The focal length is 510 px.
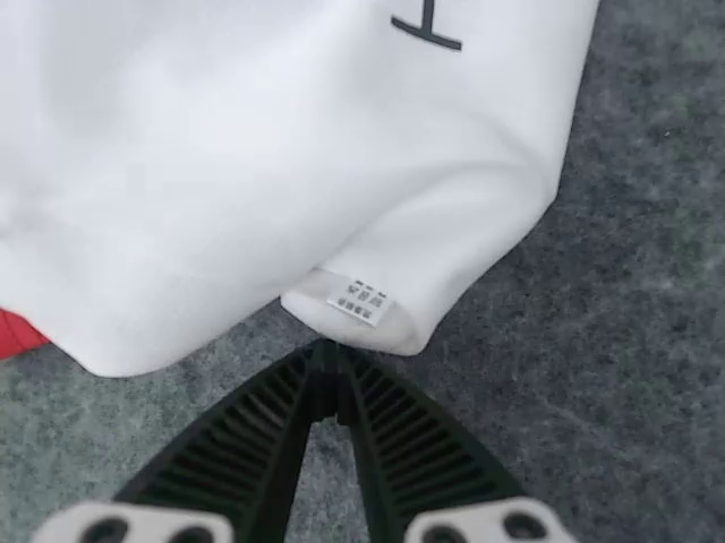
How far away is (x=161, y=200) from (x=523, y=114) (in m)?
0.091

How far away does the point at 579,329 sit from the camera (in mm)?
136

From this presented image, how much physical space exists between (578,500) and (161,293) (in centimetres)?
11.7

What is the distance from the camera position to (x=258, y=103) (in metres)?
0.128

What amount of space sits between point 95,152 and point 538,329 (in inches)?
4.84

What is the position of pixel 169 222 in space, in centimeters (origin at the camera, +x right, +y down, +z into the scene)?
(-4.7, -1.1, 12.8)

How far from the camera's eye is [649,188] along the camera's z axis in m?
0.132

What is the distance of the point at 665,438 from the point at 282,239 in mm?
108

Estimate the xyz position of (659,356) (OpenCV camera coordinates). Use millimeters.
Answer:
(77, 23, 132)

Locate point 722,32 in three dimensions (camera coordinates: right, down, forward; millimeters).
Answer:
(94, -61, 131)

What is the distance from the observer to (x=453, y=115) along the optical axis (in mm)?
124

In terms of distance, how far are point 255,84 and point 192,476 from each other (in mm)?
92

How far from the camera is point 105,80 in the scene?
131mm

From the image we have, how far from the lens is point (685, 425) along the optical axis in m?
0.126

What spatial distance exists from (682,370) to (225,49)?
0.142 meters

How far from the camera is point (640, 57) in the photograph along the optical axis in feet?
0.443

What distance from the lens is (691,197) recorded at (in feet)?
0.428

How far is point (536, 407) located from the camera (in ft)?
0.437
